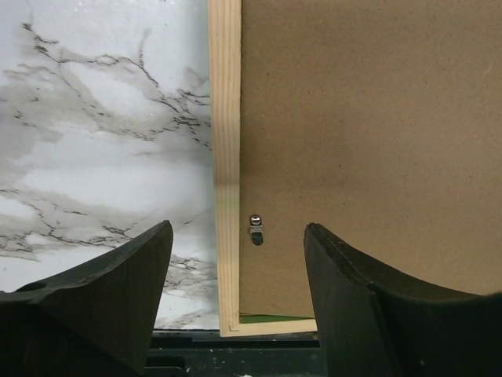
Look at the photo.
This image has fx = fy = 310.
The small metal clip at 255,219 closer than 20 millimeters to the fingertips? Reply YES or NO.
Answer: NO
